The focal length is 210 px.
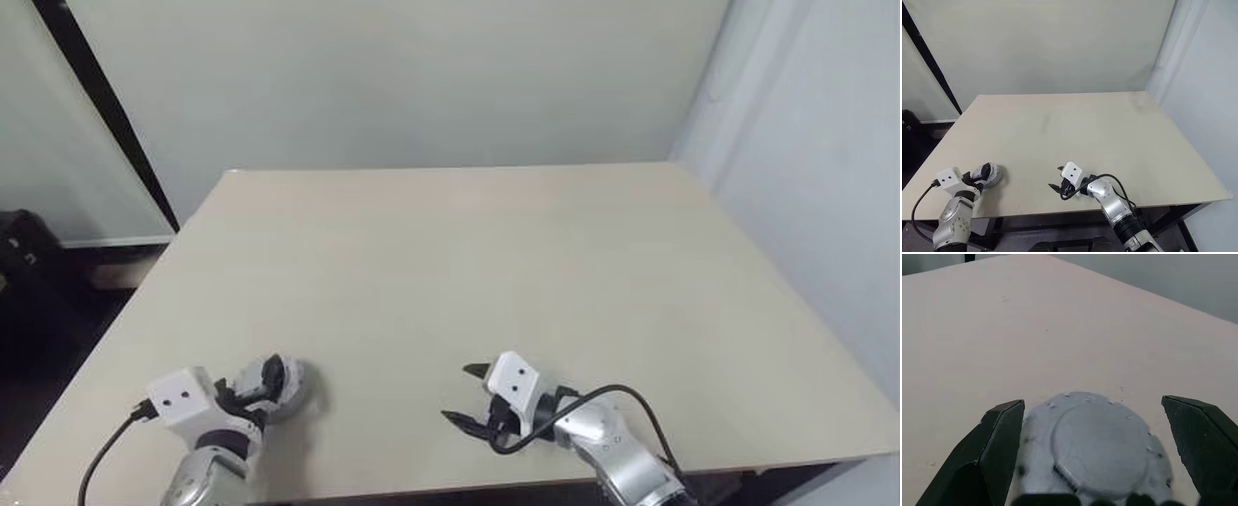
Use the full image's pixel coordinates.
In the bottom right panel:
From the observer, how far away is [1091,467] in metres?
0.09

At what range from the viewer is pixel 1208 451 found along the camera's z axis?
0.07 meters

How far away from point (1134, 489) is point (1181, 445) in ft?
0.09

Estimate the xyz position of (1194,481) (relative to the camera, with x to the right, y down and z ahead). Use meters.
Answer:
(0.047, 0.038, 0.078)

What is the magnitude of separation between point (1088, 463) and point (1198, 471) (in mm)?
42

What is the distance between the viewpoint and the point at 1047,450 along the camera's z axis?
0.304ft

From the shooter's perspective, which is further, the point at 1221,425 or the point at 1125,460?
the point at 1125,460

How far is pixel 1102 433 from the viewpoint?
10.2cm

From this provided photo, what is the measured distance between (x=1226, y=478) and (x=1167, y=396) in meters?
0.05

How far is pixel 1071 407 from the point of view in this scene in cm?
11.3

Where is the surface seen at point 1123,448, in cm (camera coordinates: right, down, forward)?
(2.5, 3.2, 9.9)

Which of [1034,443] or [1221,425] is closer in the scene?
[1221,425]

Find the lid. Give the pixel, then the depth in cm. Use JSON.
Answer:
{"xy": [1101, 448], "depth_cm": 9.6}

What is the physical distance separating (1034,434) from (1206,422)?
0.07 metres

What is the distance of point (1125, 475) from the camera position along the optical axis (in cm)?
8.9

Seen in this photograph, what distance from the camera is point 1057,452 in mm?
91

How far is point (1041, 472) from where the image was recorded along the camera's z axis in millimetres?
87
